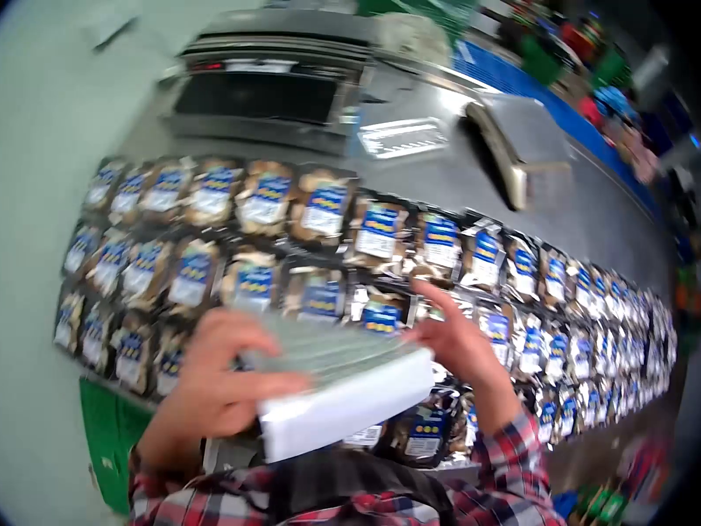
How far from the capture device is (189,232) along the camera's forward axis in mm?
454

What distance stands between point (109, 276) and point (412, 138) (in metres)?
0.778

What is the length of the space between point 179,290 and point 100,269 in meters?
0.239

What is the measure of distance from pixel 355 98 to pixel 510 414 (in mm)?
660

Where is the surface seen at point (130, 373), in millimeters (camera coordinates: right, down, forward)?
(-421, 218, 360)

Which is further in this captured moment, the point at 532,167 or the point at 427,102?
the point at 427,102

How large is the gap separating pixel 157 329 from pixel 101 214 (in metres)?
0.329

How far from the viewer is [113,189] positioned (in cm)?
43.7

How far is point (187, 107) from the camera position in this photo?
20.74 inches

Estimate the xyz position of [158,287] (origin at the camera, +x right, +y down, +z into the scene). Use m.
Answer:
(-0.362, 0.048, 0.415)

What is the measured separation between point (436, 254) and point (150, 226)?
581 millimetres

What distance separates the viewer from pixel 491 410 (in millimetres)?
268

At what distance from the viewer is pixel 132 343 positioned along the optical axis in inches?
14.97

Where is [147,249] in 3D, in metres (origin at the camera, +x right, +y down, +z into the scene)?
(-0.409, -0.029, 0.435)

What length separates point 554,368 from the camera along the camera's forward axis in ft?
1.577

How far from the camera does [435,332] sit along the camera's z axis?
0.295m

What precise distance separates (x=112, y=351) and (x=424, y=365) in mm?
570

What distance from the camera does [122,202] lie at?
433 mm

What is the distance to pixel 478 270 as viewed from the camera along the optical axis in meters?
0.506
